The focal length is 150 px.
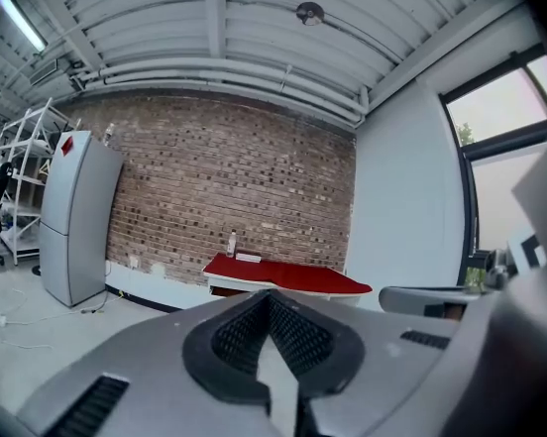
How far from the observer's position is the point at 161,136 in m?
1.24

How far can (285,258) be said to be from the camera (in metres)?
1.51

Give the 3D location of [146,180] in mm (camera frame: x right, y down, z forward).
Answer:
(-1290, -385, 1207)

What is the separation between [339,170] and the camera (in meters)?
1.70

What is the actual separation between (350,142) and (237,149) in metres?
1.47

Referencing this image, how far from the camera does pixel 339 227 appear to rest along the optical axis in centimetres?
167.2

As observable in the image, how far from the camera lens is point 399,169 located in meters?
1.17

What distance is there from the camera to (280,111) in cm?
155.5

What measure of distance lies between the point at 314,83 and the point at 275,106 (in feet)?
1.74

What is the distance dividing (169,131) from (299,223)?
1.73m

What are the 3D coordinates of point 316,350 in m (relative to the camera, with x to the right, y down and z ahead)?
(0.022, 0.065, 0.060)

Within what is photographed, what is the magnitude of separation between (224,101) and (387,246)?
2.27 m

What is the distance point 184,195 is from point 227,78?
130.5 centimetres

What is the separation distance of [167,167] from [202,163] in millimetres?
369

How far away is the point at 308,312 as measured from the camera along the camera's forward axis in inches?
3.02

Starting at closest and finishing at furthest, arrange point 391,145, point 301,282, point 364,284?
point 301,282, point 364,284, point 391,145

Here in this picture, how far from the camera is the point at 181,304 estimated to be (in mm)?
1220

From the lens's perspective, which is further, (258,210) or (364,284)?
(258,210)

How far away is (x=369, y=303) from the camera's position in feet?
4.01

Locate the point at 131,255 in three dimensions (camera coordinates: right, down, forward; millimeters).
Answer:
(-1454, 387, 1150)

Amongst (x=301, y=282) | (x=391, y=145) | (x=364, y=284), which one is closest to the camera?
(x=301, y=282)

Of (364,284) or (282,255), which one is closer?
(364,284)

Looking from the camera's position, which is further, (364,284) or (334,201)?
(334,201)
